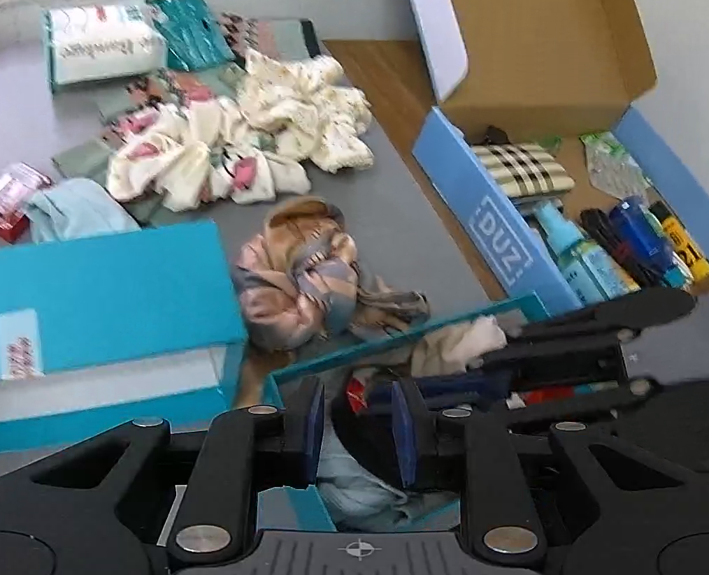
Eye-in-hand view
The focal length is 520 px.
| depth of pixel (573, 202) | 0.482 m |
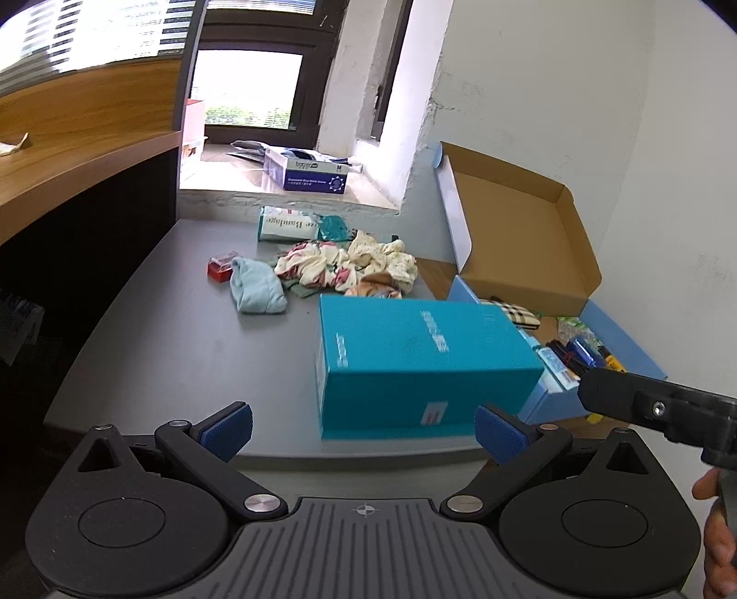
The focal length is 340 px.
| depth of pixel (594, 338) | 0.538 m |
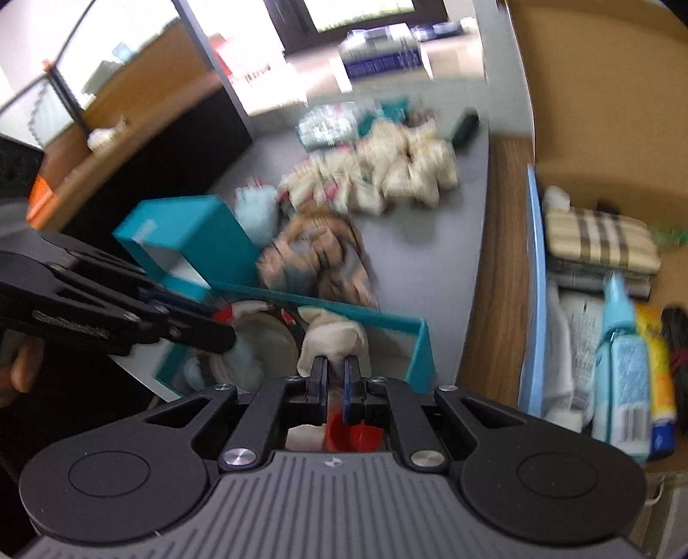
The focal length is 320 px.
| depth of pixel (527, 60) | 0.218 m |
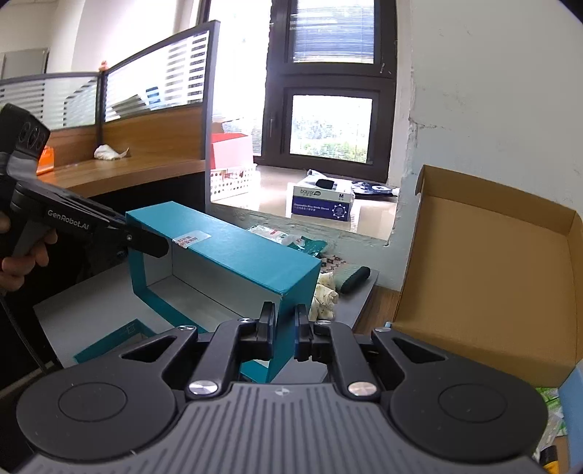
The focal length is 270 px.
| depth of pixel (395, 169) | 1.159 m |
